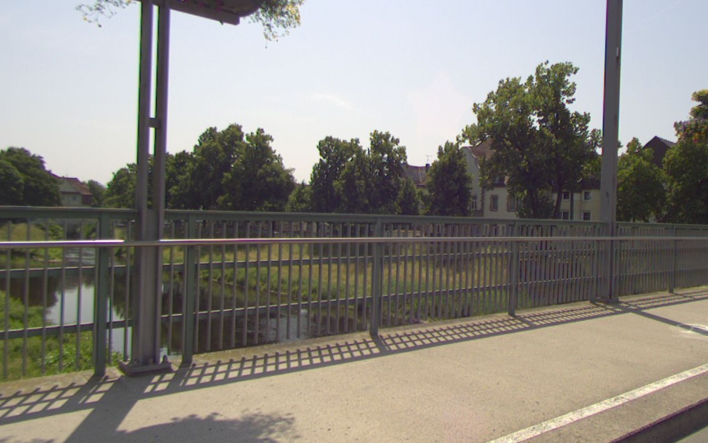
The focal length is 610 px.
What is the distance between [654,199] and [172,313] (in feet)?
210

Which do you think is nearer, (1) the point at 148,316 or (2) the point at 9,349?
(1) the point at 148,316

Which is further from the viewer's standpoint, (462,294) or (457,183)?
(457,183)

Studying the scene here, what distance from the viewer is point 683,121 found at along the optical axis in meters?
12.6

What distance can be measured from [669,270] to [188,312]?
30.6ft

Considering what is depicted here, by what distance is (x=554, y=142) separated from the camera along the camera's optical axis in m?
57.8

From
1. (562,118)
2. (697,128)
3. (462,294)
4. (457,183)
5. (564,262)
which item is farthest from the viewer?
(457,183)

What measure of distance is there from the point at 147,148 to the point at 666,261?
9550 mm

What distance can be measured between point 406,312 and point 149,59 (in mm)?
3709

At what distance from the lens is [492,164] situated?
6622 cm

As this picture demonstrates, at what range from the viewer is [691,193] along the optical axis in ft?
188

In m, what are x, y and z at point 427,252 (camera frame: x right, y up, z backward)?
(0.89, -0.36, -7.22)

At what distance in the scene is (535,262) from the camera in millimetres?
8470

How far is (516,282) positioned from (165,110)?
16.7ft

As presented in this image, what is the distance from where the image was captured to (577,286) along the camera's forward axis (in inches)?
360

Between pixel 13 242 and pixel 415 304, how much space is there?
161 inches

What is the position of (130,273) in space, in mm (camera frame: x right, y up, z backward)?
(-1781, -404, -5071)

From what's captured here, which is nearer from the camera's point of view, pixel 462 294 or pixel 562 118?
pixel 462 294

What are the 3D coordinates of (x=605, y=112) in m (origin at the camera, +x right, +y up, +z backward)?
(4.16, 1.74, -9.74)

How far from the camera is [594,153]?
2276 inches

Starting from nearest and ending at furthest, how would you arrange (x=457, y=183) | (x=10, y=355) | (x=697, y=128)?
(x=697, y=128) → (x=10, y=355) → (x=457, y=183)

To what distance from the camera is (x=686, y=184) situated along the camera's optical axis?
55.6 meters

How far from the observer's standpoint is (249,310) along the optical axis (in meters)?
5.81
